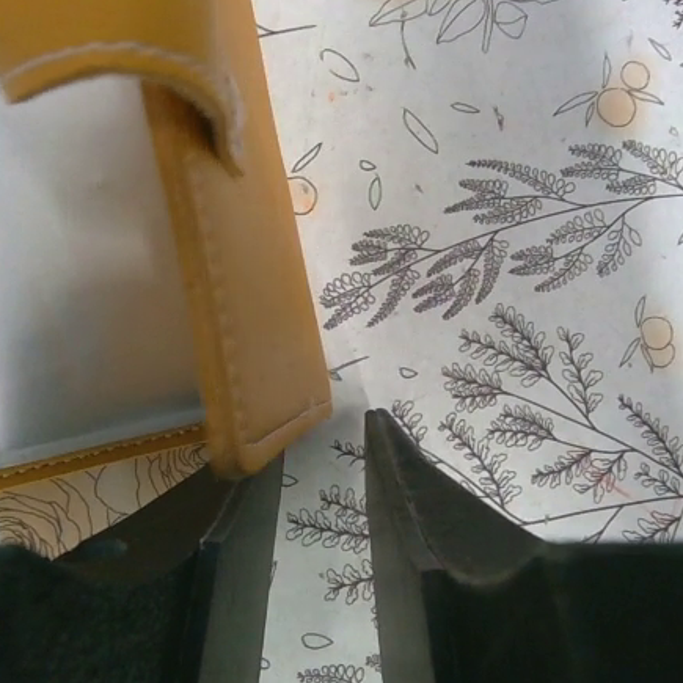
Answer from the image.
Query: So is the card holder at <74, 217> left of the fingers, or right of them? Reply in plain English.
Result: From the hand's current position, the card holder at <74, 217> is to the left.
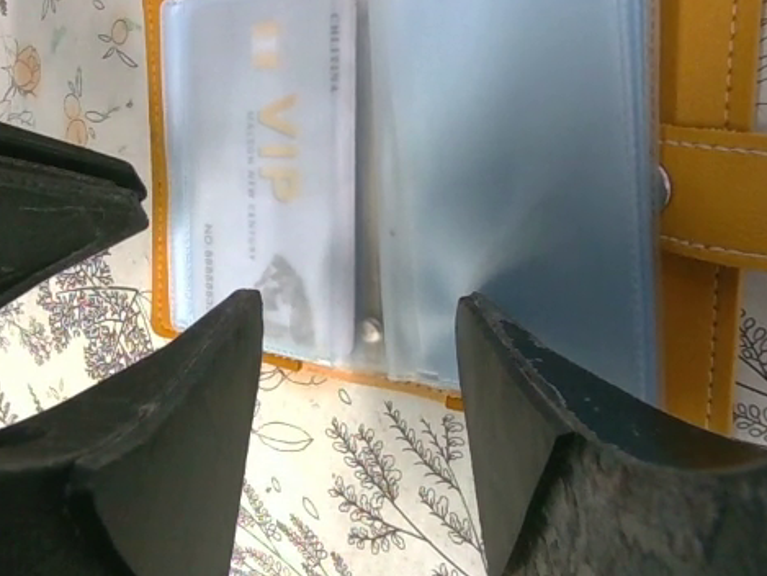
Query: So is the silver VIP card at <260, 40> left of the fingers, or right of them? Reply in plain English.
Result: From the hand's current position, the silver VIP card at <260, 40> is to the left.
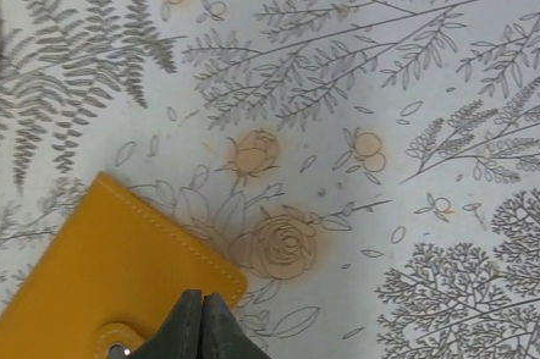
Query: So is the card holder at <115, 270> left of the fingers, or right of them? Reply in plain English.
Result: From the hand's current position, the card holder at <115, 270> is to the left.
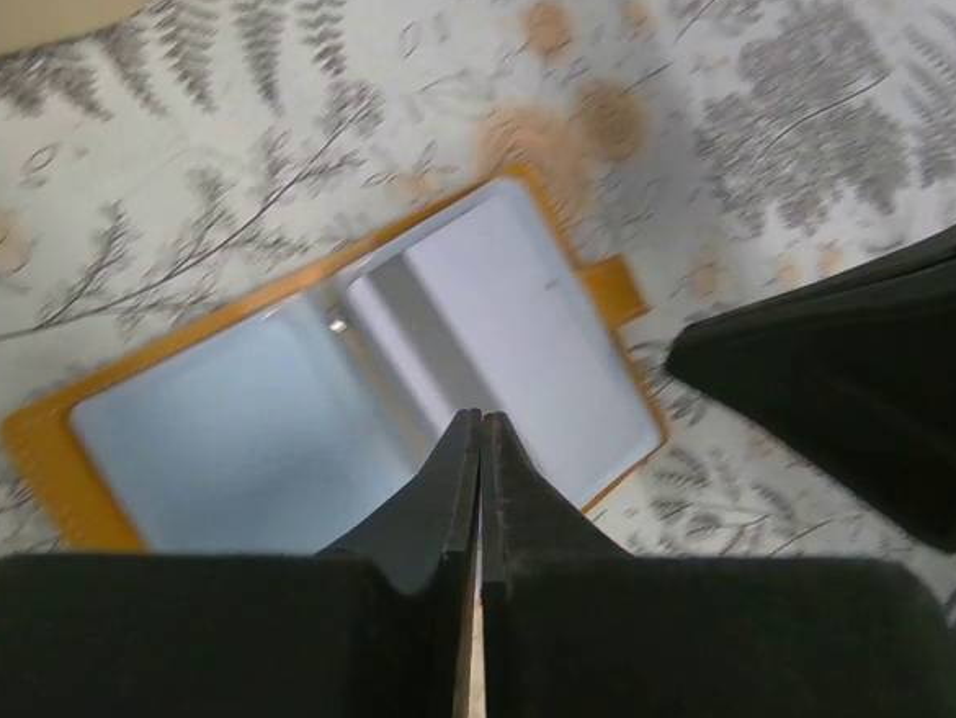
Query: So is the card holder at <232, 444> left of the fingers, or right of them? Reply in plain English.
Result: From the hand's current position, the card holder at <232, 444> is to the left.
